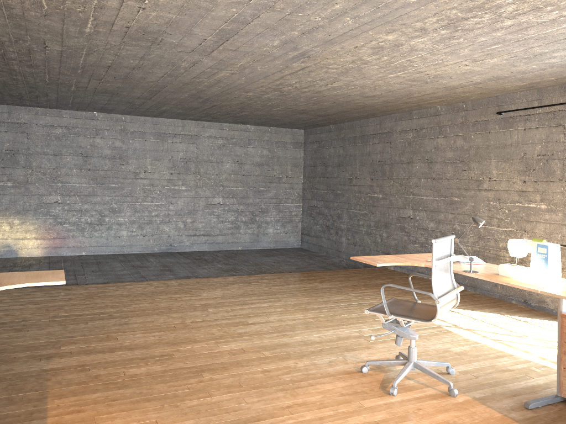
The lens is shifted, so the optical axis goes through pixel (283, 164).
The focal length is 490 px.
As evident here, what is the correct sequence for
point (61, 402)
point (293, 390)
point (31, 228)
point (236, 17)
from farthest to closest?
point (31, 228)
point (236, 17)
point (293, 390)
point (61, 402)

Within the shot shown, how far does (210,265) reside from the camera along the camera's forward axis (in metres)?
8.16

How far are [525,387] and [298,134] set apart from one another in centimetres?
782

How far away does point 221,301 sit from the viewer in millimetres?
5448

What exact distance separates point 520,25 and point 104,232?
775cm

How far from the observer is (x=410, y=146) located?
757cm

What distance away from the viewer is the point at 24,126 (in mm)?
8437

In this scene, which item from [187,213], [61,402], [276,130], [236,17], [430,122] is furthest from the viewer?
[276,130]

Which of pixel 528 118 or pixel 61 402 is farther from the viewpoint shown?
pixel 528 118

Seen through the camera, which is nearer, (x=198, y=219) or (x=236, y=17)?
(x=236, y=17)

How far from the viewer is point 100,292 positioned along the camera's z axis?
5688mm

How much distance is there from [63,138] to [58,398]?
21.5ft

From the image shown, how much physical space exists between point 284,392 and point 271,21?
8.34 feet

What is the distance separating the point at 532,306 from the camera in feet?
18.2

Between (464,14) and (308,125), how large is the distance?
6.62 metres

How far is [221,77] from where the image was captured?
5.50m

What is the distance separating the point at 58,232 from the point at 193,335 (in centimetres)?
547

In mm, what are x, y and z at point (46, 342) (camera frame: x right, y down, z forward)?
(-1913, 1437, 3949)

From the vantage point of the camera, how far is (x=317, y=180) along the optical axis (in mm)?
10149

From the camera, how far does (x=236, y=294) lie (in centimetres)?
579

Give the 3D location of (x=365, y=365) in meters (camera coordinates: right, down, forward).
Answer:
(0.60, 1.45, 3.51)

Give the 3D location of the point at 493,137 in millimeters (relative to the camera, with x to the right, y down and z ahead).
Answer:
(2650, -340, 6148)

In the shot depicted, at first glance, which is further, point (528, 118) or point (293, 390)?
point (528, 118)
